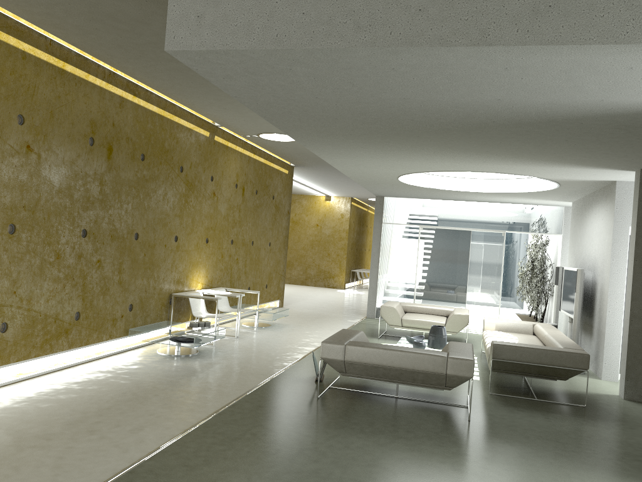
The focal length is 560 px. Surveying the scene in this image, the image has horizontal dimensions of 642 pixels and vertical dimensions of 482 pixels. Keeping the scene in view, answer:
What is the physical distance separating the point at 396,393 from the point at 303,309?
7.24 meters

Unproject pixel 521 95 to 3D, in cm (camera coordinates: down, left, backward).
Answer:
(-104, -143, -396)

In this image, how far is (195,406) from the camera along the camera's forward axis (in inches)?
196

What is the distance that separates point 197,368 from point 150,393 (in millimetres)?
1158

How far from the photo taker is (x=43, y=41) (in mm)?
5271

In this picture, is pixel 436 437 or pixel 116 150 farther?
pixel 116 150

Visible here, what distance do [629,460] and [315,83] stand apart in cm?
385

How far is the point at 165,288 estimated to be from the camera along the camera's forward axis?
7800 millimetres

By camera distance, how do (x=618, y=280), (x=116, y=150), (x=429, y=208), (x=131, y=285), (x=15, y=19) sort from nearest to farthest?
(x=15, y=19) → (x=116, y=150) → (x=131, y=285) → (x=618, y=280) → (x=429, y=208)

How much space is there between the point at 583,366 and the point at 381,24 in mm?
4545

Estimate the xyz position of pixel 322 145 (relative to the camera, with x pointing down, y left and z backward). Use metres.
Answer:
(-1.13, -0.02, -6.58)

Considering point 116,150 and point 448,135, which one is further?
point 116,150

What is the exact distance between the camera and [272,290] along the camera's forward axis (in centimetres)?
1223

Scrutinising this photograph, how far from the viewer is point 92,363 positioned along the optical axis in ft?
20.4

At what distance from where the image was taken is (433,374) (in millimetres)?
5262

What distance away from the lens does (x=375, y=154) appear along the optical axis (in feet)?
22.8

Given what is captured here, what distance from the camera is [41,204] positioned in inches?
213

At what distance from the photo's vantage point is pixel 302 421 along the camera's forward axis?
15.7 ft

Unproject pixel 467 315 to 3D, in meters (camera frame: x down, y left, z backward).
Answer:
(1.22, -2.41, -9.14)

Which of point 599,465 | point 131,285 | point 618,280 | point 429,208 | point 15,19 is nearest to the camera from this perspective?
point 599,465

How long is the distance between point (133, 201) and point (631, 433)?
5935 millimetres

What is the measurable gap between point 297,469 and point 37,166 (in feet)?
12.3

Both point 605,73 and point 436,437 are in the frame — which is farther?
point 436,437
